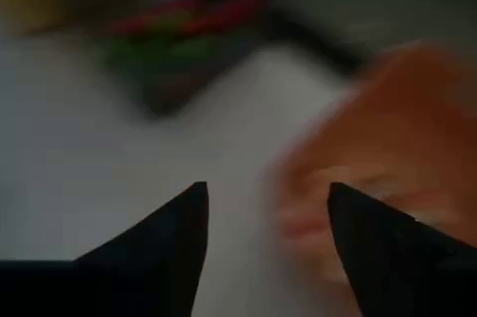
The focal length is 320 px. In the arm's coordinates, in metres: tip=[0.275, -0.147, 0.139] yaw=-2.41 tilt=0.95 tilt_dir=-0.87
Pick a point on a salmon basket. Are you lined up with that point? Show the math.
Salmon basket: pixel (418, 158)
Where the gripper would land if lowered straight down: (248, 279)
Offset right in the image: about 0.156 m
Offset up in the image: about 0.102 m
Image right, in the arm's axes = (cos(yaw), sin(yaw)) = (cos(-2.41), sin(-2.41)) = (-0.744, -0.668)
Image up, in the arm's axes = (-sin(yaw), cos(yaw)) = (0.668, -0.744)
Move = offset right * image right + offset up * image up = 0.156 * (-0.744, -0.668) + 0.102 * (0.668, -0.744) = (-0.048, -0.180) m
Goal = tip + move = (0.275, -0.147) + (-0.048, -0.180) = (0.227, -0.327) m
Length of the move = sqrt((-0.048)^2 + (-0.180)^2) = 0.186 m
Lined up (within 0.02 m)? 0.186 >= 0.02, so no
